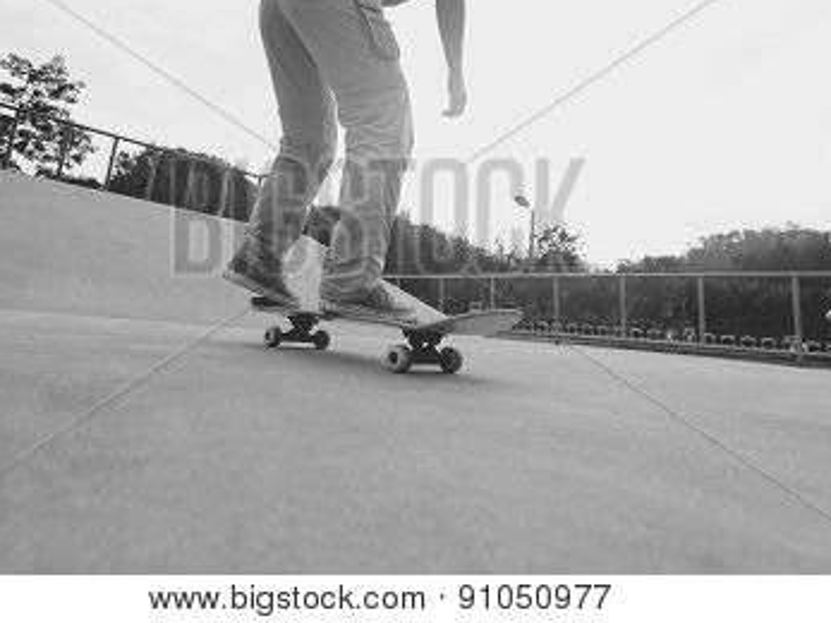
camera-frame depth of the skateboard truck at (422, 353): 1.7m
